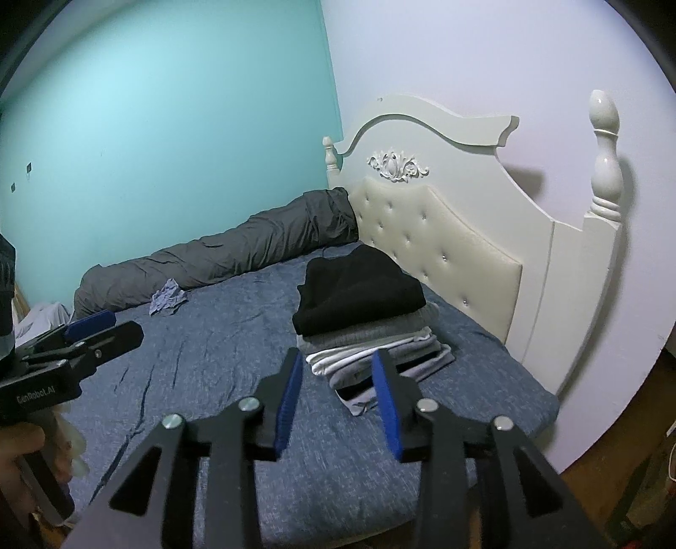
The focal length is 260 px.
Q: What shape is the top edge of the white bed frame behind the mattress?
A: It is curved, rising in an arch with scrolled ends.
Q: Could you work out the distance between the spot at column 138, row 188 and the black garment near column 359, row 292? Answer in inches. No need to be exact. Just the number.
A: 59
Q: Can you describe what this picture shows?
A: A gripper's view of a bedroom, with a stack of folded clothes on a bed with a white headboard and another hand-held gripper at the left.
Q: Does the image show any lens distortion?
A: Yes, wide-angle with dark curved corners.
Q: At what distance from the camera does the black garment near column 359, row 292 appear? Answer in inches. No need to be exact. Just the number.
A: 18
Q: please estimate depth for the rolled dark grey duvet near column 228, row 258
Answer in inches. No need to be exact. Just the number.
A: 47
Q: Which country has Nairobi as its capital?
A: Nairobi is the capital of Kenya.
